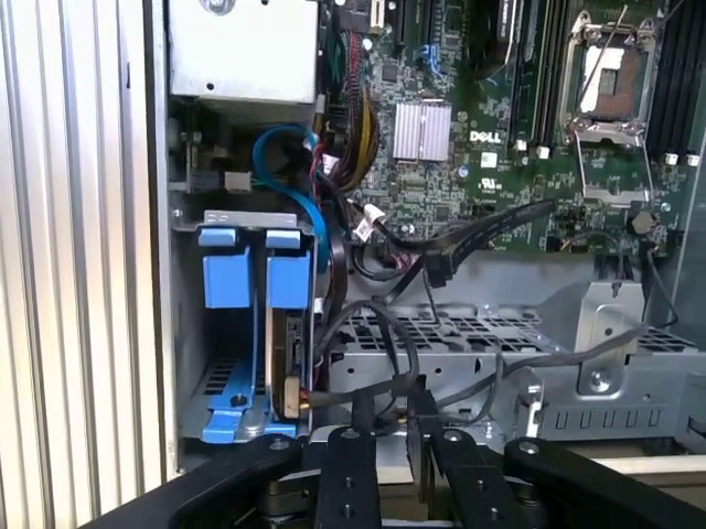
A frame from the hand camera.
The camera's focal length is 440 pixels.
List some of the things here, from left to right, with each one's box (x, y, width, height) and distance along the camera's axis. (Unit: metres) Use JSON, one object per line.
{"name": "corrugated metal panel", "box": [0, 0, 162, 529], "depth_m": 0.374}
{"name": "blue cable", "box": [253, 125, 76, 148], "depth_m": 0.268}
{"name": "black cable", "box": [315, 171, 36, 62], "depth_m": 0.273}
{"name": "black cable", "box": [322, 205, 27, 118], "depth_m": 0.263}
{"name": "black cable", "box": [351, 245, 53, 37], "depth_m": 0.361}
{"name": "green motherboard", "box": [354, 0, 343, 253], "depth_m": 0.357}
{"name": "black cable", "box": [376, 315, 24, 119], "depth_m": 0.290}
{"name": "silver heatsink", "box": [393, 104, 58, 58], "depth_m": 0.338}
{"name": "blue cable", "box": [415, 44, 30, 34], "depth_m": 0.323}
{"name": "black cable", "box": [438, 325, 211, 84], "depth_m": 0.268}
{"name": "black cable", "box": [441, 349, 64, 76], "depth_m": 0.276}
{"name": "black cable", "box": [645, 248, 35, 80], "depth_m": 0.390}

